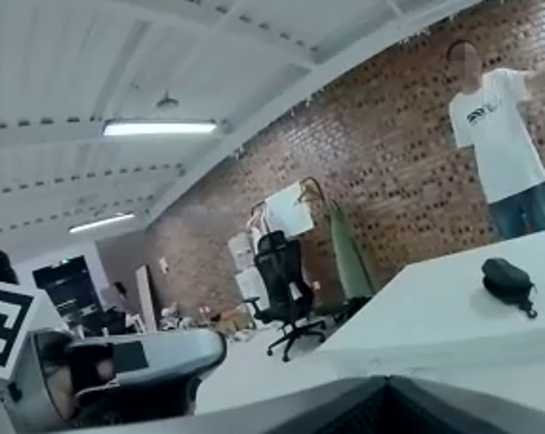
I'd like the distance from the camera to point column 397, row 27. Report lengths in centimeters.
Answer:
approx. 219 centimetres
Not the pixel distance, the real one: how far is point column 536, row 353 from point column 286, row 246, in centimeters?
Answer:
approx. 238 centimetres
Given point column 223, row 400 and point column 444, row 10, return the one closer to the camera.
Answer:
point column 444, row 10
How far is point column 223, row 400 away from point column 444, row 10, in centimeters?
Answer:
approx. 384 centimetres
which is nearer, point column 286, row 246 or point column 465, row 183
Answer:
point column 465, row 183
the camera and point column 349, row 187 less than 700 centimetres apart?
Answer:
yes
